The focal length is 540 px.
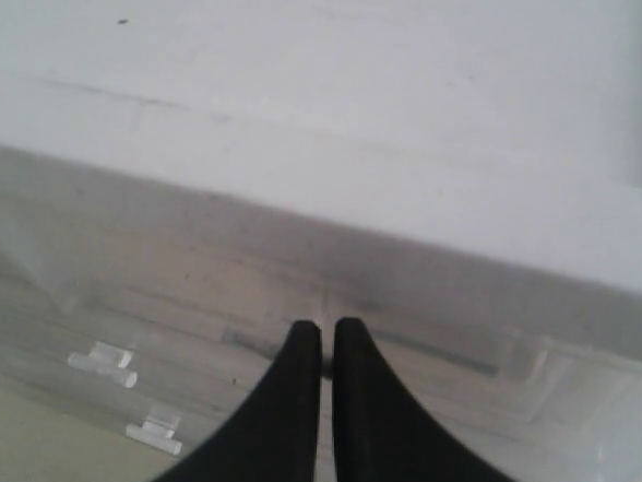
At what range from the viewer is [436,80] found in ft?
0.358

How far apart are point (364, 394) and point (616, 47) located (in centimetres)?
8.6

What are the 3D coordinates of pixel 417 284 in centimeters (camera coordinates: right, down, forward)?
(1.6, 0.7, 9.0)

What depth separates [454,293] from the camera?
8.8 cm

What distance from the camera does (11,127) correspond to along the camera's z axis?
0.357 feet

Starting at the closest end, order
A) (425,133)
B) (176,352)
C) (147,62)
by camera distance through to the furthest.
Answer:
1. (425,133)
2. (147,62)
3. (176,352)

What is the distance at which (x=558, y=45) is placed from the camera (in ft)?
0.366

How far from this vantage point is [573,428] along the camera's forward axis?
13.7 cm

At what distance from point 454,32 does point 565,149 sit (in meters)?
0.041

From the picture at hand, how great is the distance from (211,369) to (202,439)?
0.283 feet

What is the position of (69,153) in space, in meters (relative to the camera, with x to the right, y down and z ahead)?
(-0.048, -0.017, 0.103)

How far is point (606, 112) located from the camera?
0.098 m

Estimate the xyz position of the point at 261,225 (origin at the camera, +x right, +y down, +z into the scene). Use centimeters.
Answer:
(-1.0, -0.3, 9.5)

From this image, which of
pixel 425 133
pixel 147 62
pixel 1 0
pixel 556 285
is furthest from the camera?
pixel 1 0

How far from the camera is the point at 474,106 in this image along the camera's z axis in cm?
10.3

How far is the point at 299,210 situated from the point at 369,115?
29 millimetres

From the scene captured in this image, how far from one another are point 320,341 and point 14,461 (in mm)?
285

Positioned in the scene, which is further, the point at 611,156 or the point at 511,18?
the point at 511,18

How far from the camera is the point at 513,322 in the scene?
8.9cm

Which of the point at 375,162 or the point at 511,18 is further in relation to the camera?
the point at 511,18

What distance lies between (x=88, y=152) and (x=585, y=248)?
0.088m

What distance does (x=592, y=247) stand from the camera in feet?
0.256

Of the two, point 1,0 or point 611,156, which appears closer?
point 611,156
